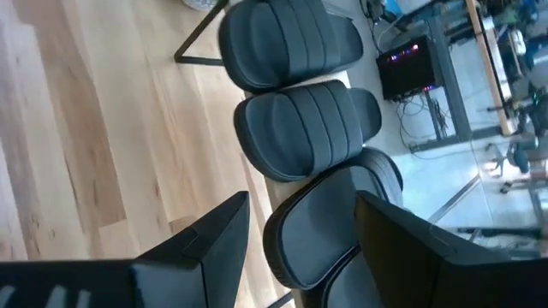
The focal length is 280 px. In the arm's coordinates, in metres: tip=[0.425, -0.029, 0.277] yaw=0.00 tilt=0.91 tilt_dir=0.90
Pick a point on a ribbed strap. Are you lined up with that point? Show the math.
Ribbed strap: at (324, 107)
Going straight down, the gripper lands at: (133, 227)
Offset right in the picture ≈ 0.126 m
Offset up in the picture ≈ 0.121 m
Picture right, in the arm's axes = (cos(yaw), sin(yaw)) = (cos(0.00), sin(0.00)) = (1.000, 0.000)
Picture up, in the arm's axes = (-sin(yaw), cos(yaw)) = (0.000, 1.000)
Move = offset right · picture right + offset up · picture up = 0.126 · (1.000, 0.000) + 0.121 · (0.000, 1.000) = (0.126, 0.121) m
Target = tip + move = (0.425, -0.029) + (0.126, 0.121) = (0.551, 0.092) m
Distance to move = √(0.126² + 0.121²) = 0.175 m
Lined up (within 0.02 m)? 0.175 ≥ 0.02, so no
